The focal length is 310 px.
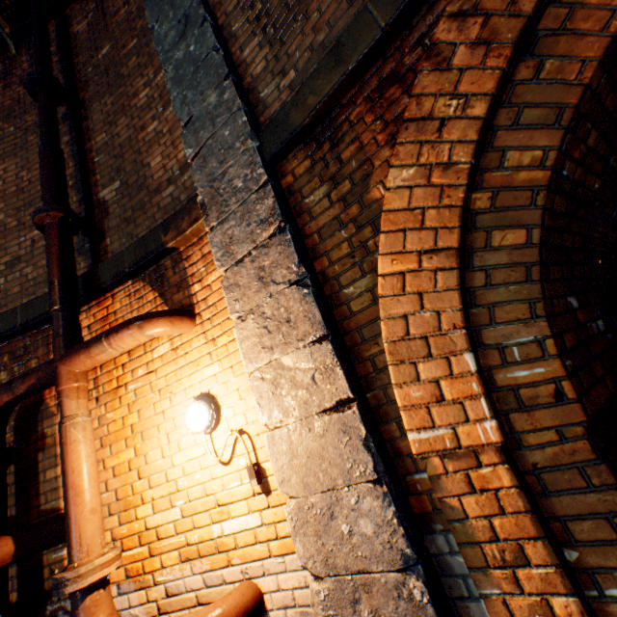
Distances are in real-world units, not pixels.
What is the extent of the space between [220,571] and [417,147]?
292 cm

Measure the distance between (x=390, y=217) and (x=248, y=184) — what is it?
115 cm

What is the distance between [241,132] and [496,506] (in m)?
2.74

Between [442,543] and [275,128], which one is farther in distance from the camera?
[275,128]

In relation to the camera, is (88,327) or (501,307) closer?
(501,307)

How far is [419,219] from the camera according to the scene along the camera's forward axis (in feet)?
5.07

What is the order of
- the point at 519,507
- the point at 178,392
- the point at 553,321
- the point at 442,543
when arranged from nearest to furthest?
the point at 519,507 → the point at 553,321 → the point at 442,543 → the point at 178,392

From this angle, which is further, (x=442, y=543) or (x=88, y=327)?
(x=88, y=327)

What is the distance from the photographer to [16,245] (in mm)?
3633

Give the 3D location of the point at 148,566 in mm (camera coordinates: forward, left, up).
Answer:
(2330, 1205, -1948)

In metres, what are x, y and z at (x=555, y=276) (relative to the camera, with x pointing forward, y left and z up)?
(1.50, -1.20, 0.16)

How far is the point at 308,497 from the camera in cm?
172

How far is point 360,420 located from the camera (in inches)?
63.4

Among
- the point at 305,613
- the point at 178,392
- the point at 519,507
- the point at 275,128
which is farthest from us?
the point at 178,392

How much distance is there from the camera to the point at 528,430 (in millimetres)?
1344

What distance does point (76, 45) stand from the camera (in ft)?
14.4

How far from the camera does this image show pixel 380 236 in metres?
1.66

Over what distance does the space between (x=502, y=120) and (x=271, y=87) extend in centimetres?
183

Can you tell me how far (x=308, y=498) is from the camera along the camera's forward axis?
5.63 feet

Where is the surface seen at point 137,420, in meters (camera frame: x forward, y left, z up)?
(2.65, 1.47, -0.97)

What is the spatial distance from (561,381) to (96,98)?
17.9ft

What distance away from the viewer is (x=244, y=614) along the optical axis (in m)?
1.84

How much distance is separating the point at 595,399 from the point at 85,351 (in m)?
3.23
